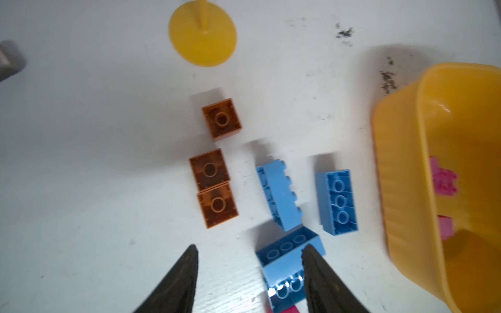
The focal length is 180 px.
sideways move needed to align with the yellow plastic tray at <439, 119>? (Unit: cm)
28 cm to the right
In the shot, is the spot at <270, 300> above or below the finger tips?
below
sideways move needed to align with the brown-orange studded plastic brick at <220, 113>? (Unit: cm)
3 cm to the left
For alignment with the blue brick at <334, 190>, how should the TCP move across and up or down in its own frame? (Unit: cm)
10 cm to the right / 3 cm down
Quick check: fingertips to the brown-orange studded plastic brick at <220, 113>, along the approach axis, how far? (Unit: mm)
114 mm
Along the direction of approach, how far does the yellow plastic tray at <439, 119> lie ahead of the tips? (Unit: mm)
187 mm
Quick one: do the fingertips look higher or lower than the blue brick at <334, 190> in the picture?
lower
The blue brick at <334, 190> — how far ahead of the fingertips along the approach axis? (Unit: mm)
93 mm
